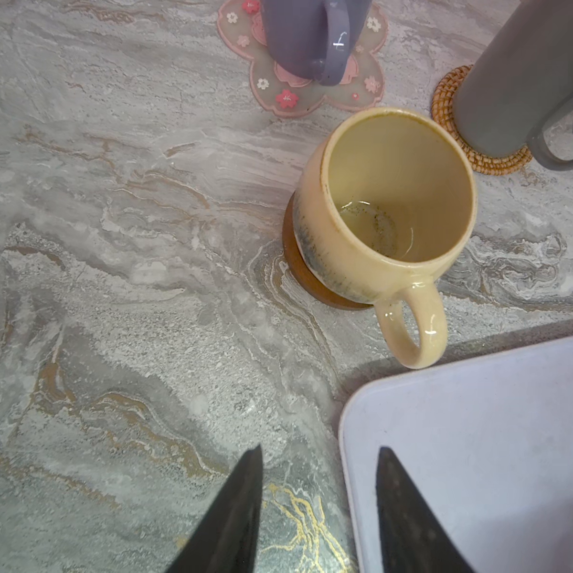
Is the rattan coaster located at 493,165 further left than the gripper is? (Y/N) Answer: N
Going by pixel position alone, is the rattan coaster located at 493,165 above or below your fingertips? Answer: above
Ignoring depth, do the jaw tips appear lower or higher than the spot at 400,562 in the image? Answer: higher
